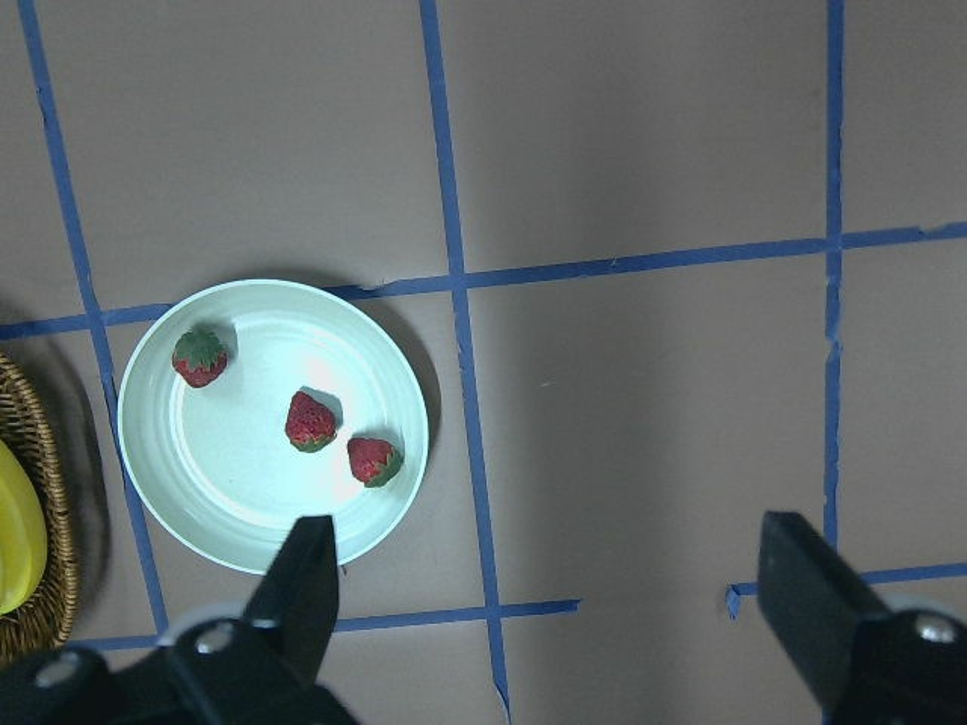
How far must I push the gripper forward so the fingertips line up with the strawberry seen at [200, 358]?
Estimated 27.5 cm.
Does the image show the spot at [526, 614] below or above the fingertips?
The spot at [526, 614] appears below the fingertips in the image.
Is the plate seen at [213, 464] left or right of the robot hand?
My answer: left.
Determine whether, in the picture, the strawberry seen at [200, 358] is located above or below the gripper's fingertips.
The strawberry seen at [200, 358] appears above the gripper's fingertips in the picture.
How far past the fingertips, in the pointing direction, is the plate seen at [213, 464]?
Close to 29.8 cm.
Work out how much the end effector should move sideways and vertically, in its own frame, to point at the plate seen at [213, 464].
It's 20.8 cm left and 9.6 cm down.
